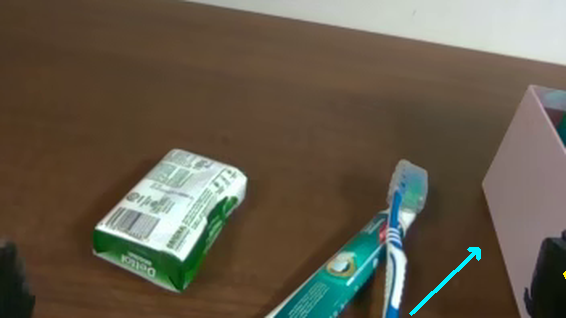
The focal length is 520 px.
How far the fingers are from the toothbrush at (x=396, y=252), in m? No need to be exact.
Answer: approximately 0.22 m
